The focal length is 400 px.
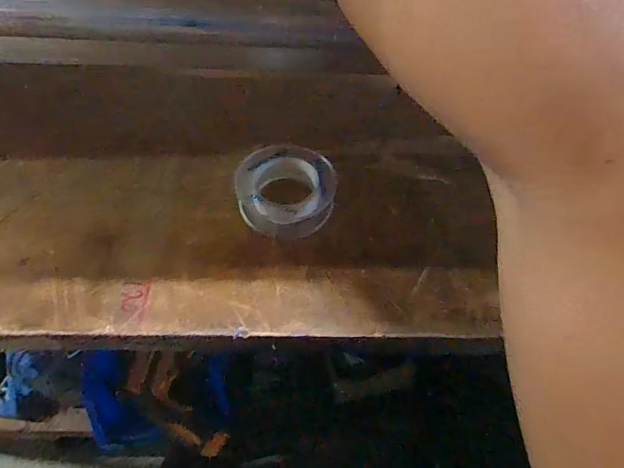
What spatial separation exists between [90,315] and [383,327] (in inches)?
6.19

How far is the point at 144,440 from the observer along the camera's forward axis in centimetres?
63.6

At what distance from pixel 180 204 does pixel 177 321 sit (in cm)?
8.0

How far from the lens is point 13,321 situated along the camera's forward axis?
0.213 metres

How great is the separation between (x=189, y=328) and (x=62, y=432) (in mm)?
702

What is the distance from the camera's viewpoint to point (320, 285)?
23.2 cm

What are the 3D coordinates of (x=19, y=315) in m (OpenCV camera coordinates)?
(-0.156, 0.043, 0.215)

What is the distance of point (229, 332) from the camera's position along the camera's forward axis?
0.213m

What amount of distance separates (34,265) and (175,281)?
82 mm

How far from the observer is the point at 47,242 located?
0.791 ft

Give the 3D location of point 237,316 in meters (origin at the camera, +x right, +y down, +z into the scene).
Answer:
(-0.040, 0.044, 0.218)

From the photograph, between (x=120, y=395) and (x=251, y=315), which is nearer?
(x=251, y=315)

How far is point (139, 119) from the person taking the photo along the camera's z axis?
31.8 cm

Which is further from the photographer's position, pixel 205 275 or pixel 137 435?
pixel 137 435

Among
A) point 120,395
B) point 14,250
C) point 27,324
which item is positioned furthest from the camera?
point 120,395

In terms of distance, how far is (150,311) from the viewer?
0.715ft

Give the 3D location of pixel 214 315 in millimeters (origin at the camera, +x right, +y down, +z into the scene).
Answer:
(-53, 44, 218)

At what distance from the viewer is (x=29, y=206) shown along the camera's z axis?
0.256 m

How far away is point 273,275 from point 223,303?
0.032 metres

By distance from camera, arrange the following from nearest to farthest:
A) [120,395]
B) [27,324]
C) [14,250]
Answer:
[27,324] < [14,250] < [120,395]

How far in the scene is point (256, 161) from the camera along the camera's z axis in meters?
0.255

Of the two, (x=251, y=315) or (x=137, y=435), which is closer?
(x=251, y=315)

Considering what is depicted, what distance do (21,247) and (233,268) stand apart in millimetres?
126
